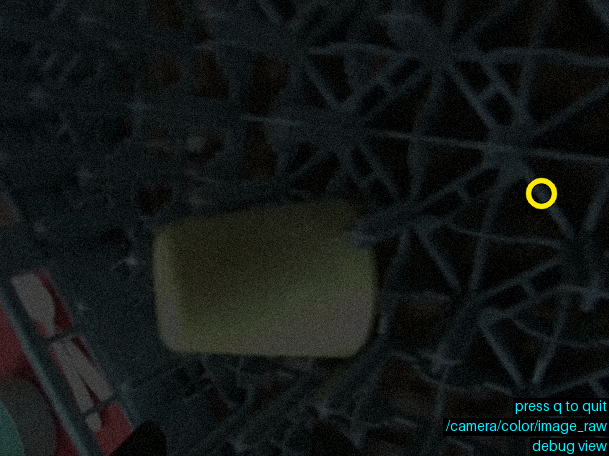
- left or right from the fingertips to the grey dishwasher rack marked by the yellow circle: right
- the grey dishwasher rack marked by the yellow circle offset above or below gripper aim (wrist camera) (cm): up: 1.3
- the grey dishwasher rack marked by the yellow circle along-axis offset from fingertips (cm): 13.1
